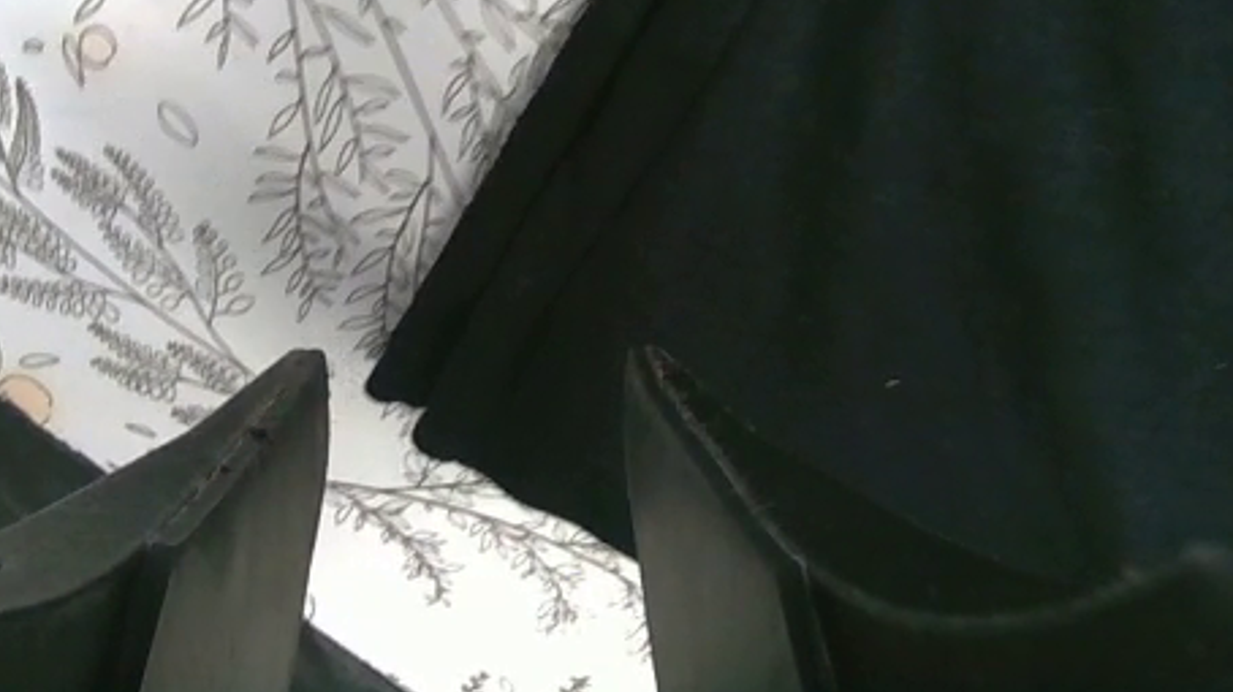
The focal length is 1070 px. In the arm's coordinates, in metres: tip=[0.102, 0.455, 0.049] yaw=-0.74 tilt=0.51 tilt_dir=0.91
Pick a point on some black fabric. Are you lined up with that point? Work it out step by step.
Black fabric: at (951, 145)
Where the gripper would land: (484, 296)
Error right in the picture ≈ 0.072 m
Error up in the picture ≈ 0.026 m
Picture right, in the arm's axes = (cos(yaw), sin(yaw)) = (cos(-0.74), sin(-0.74)) = (0.738, -0.674)
Picture up, in the arm's axes = (-sin(yaw), cos(yaw)) = (0.674, 0.738)
Move = error right * picture right + error up * picture up = 0.072 * (0.738, -0.674) + 0.026 * (0.674, 0.738) = (0.071, -0.029) m
New position = tip + move = (0.102, 0.455) + (0.071, -0.029) = (0.173, 0.426) m
Length of the move = sqrt(0.071^2 + (-0.029)^2) = 0.077 m
Lined up (within 0.02 m)? 0.077 >= 0.02, so no
